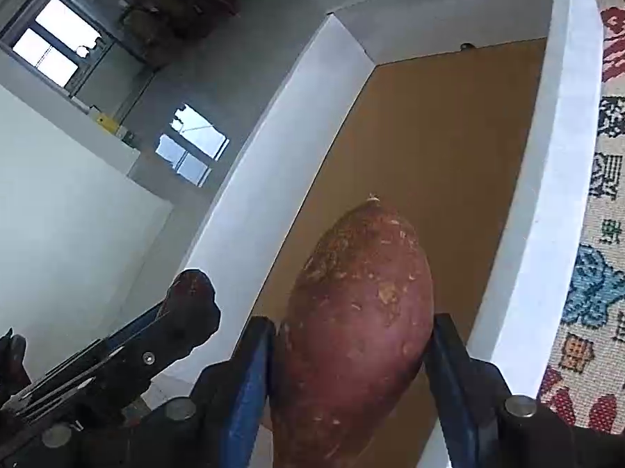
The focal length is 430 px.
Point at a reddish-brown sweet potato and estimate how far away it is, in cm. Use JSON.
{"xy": [354, 333], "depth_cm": 9.8}
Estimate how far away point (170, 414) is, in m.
0.072
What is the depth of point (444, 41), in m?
0.444
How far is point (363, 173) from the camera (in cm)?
44.4
